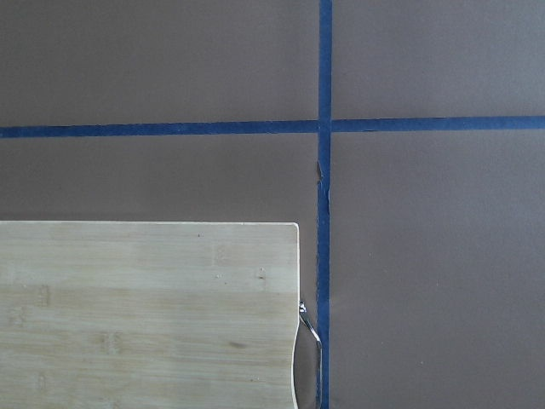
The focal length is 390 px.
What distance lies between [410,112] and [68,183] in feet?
0.980

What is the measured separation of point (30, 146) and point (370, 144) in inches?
11.78

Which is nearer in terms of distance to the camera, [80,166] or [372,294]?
[372,294]

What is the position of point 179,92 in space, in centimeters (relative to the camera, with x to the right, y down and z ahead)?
(-8.1, -9.5, 33.7)

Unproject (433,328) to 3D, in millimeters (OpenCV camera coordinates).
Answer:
(130, 102, 320)

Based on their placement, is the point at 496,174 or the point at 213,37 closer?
the point at 496,174

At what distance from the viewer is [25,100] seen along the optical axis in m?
0.352

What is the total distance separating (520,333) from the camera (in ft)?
1.028

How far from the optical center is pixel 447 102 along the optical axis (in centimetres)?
31.4

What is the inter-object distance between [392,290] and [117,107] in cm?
28.1

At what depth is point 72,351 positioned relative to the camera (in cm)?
33.5

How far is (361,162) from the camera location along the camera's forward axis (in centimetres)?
32.2

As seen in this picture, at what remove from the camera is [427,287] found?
32.0 centimetres

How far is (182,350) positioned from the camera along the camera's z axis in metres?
0.326

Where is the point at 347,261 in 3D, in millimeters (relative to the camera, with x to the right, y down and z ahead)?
(61, 48, 325)

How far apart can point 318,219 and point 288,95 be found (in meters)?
0.106

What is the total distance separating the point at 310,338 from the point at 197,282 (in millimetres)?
104

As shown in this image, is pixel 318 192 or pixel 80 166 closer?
pixel 318 192

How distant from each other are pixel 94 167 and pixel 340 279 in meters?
0.234

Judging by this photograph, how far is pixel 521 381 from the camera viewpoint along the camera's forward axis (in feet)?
1.030

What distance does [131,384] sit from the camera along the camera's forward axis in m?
0.332
